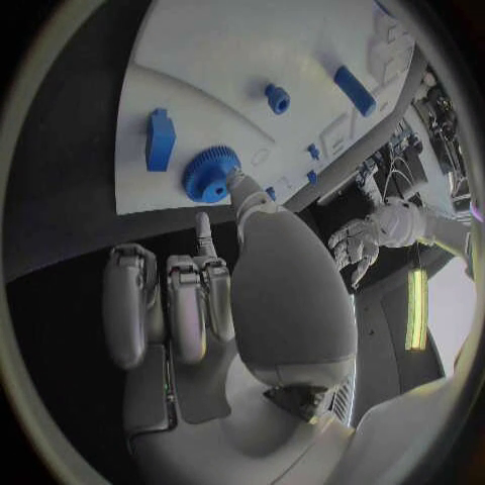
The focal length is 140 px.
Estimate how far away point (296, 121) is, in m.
0.119
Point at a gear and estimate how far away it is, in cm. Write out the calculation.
Pixel: (213, 173)
Endpoints: (197, 201), (221, 146)
Size in the image = √((221 − 197)² + (201 − 146)²) = 60 px
Real size ≈ 5.1 cm
Distance = focal length × real size ÷ size in the image = 140 × 5.1 ÷ 60 = 11.9 cm
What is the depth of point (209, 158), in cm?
10.5
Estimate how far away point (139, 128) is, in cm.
6.2
